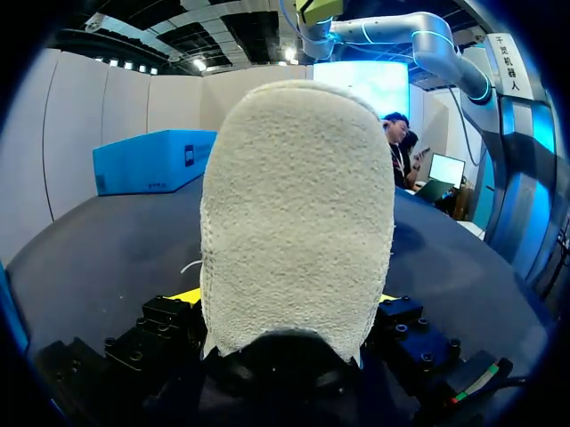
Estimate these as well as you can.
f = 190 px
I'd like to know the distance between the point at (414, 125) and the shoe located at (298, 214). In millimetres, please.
2695 millimetres
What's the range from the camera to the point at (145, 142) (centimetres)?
31.0 centimetres
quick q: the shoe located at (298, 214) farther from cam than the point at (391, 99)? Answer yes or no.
No
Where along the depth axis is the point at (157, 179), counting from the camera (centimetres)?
35.0 centimetres
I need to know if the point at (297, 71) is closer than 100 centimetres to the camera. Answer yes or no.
No
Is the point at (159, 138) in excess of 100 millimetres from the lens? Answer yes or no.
Yes
